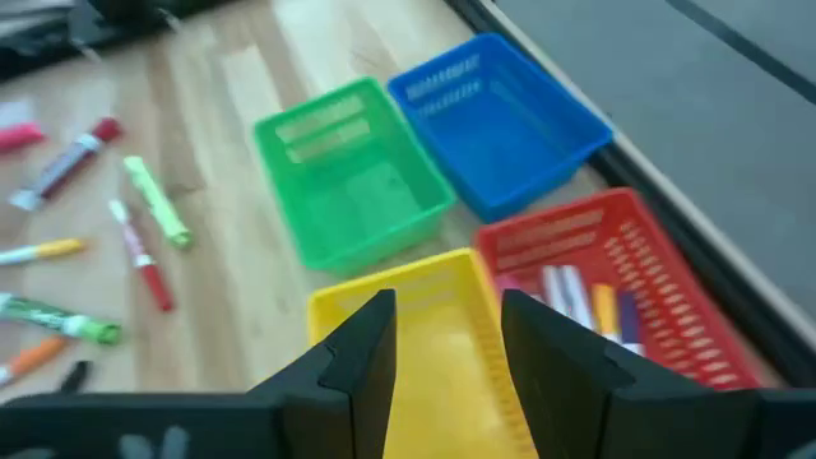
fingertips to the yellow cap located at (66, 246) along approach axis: 24 cm
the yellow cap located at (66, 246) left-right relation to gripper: left
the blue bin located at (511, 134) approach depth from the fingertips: 29 cm
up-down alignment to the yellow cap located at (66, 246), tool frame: 8 cm down
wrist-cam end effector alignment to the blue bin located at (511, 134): 8 cm to the right, 1 cm up
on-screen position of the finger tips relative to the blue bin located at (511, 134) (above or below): below
